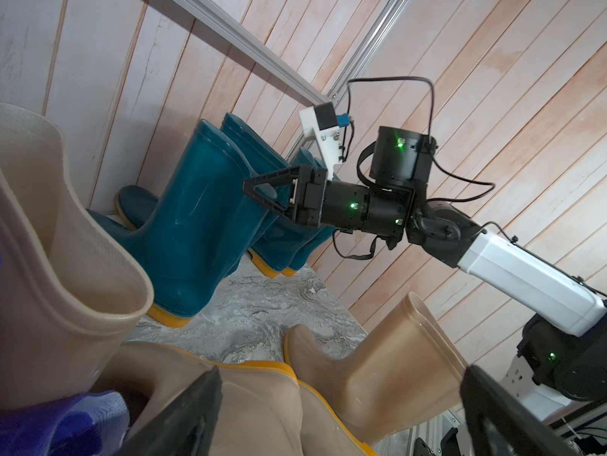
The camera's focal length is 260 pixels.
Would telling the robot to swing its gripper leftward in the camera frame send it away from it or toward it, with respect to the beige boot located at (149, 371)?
Toward it
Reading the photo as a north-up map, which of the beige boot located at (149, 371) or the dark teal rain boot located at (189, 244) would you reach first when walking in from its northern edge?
The dark teal rain boot
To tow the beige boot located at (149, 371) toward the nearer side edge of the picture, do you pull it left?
Yes
